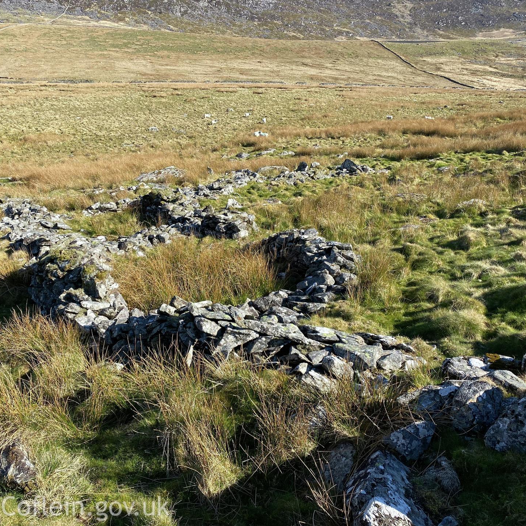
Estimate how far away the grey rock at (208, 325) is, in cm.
539.1
